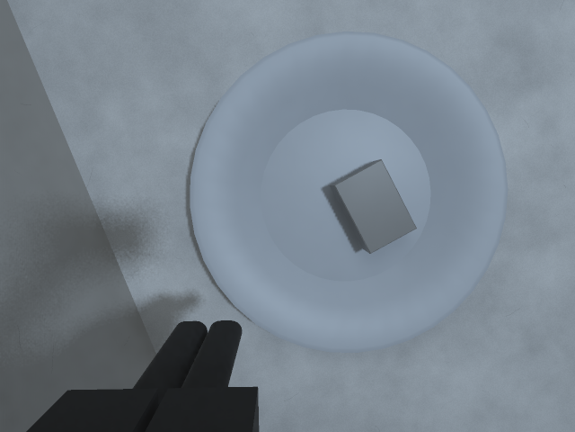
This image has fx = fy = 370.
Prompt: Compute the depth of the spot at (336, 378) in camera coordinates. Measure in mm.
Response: Approximately 269 millimetres.

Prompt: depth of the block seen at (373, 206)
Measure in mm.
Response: Approximately 236 millimetres.

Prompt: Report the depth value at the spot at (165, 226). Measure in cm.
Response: Approximately 25.5 centimetres.

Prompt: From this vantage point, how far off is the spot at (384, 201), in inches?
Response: Approximately 9.3 inches.

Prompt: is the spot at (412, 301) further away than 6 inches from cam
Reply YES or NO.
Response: YES.

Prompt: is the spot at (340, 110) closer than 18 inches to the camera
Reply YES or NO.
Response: YES.

